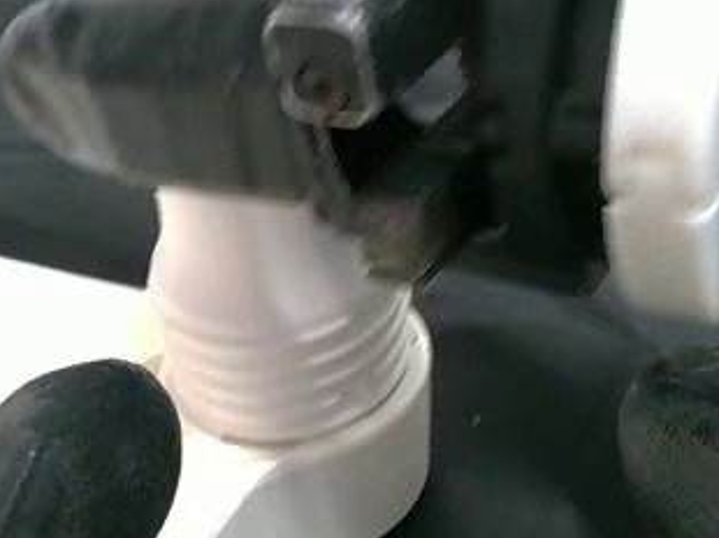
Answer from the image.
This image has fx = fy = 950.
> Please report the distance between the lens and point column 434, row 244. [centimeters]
That's 10.5 cm.
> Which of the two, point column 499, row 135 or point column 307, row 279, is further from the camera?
The more distant is point column 307, row 279.
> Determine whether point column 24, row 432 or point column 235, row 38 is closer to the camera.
Point column 24, row 432 is in front.
